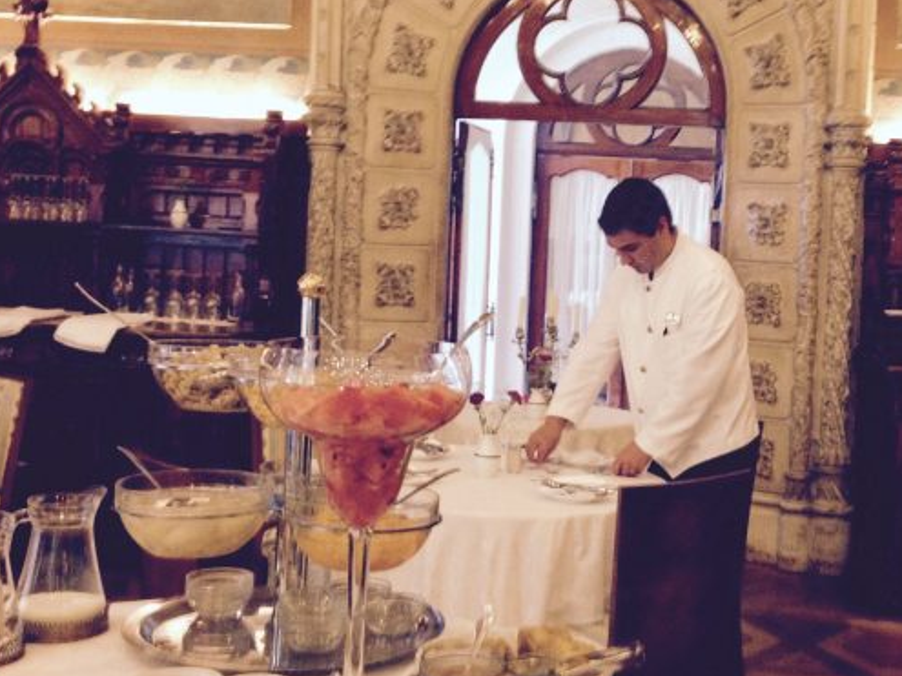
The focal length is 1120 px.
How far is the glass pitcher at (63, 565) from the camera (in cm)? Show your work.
Opposite edges: (59, 492), (65, 642)
True span ≈ 22.0 cm
Span in pixels = √((65 − 59)² + (642 − 492)²) = 150 px
Depth = focal length × true span / span in pixels = 1120 × 22.0 / 150 = 164.3 cm
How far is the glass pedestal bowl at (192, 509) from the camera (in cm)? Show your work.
Opposite edges: (114, 510), (271, 510)
True span ≈ 21.8 cm
Span in pixels = 271 − 114 = 157 px
Depth = focal length × true span / span in pixels = 1120 × 21.8 / 157 = 155.5 cm
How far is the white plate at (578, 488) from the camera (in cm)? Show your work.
Opposite edges: (539, 484), (616, 491)
True span ≈ 21.1 cm
Span in pixels = √((616 − 539)² + (491 − 484)²) = 77 px
Depth = focal length × true span / span in pixels = 1120 × 21.1 / 77 = 306.9 cm
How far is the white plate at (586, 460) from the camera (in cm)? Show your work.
Opposite edges: (550, 459), (613, 461)
True span ≈ 19.2 cm
Span in pixels = √((613 − 550)² + (461 − 459)²) = 63 px
Depth = focal length × true span / span in pixels = 1120 × 19.2 / 63 = 341.3 cm
